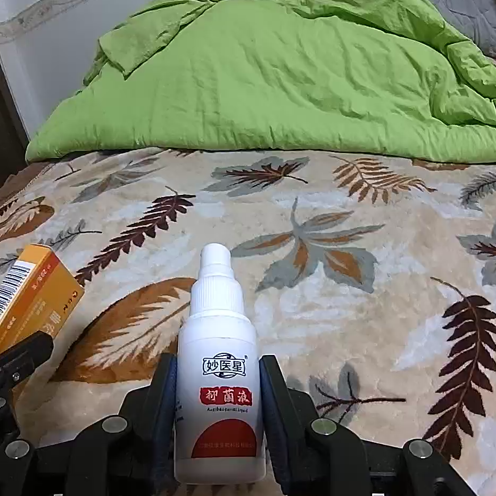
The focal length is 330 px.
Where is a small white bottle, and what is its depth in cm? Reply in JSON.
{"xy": [219, 447], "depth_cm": 9.1}
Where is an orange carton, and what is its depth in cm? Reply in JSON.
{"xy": [39, 293], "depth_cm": 16.8}
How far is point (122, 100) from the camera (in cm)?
60.5
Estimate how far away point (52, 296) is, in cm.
17.6
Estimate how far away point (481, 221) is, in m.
0.311
